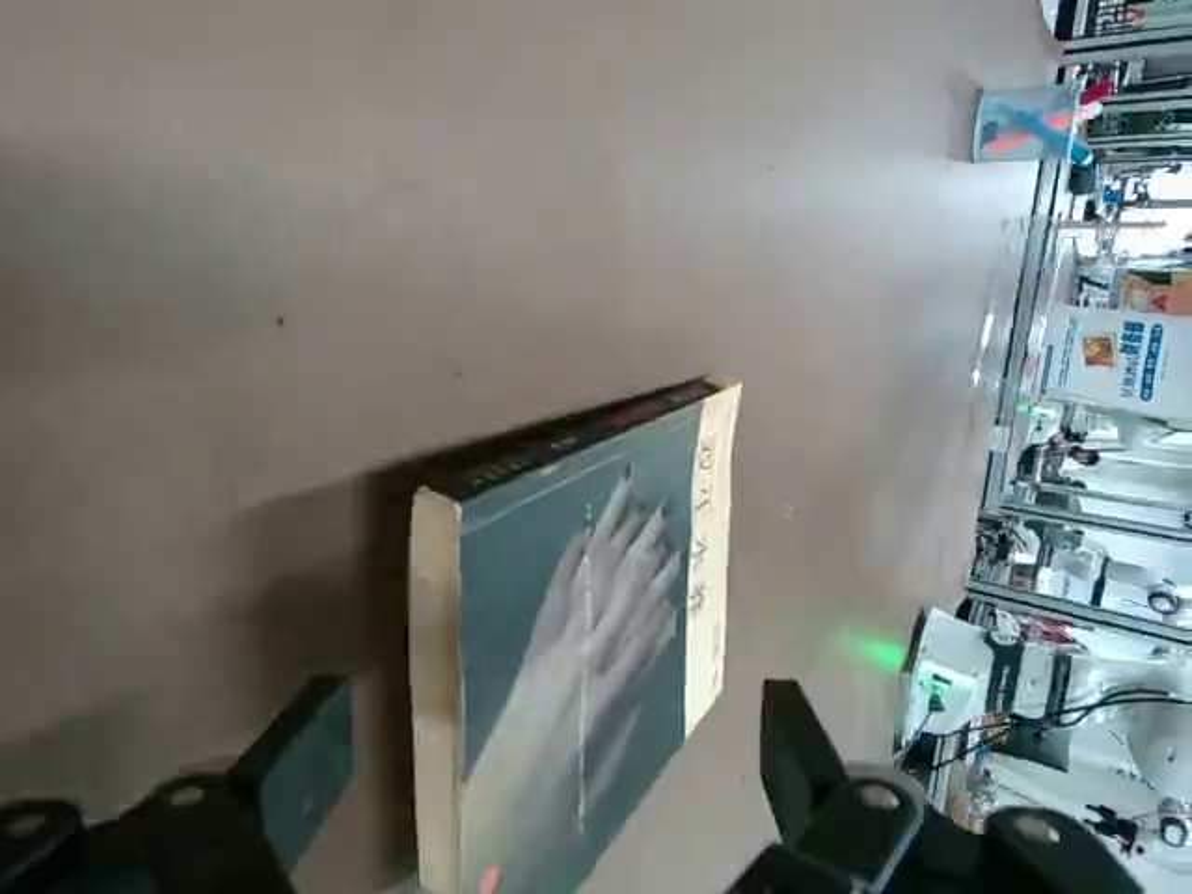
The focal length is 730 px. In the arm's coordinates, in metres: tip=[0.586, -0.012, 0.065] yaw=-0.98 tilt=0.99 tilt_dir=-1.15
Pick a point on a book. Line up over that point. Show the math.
Book: pixel (568, 634)
Going straight down, the gripper lands at: (465, 652)
Gap right in the image ~ 0.049 m
Gap up in the image ~ -0.020 m, after correcting for the viewing angle (in raw pixels, the point is above the landing spot)
Image right, in the arm's axes = (cos(yaw), sin(yaw)) = (cos(-0.98), sin(-0.98)) = (0.557, -0.830)
Image up, in the arm's axes = (-sin(yaw), cos(yaw)) = (0.830, 0.557)
Move = gap right * image right + gap up * image up = 0.049 * (0.557, -0.830) + (-0.020) * (0.830, 0.557) = (0.011, -0.052) m
New position = tip + move = (0.586, -0.012) + (0.011, -0.052) = (0.597, -0.064) m
Distance to move = sqrt(0.011**2 + (-0.052)**2) = 0.053 m
Already lined up (within 0.02 m)? 0.053 >= 0.02, so no
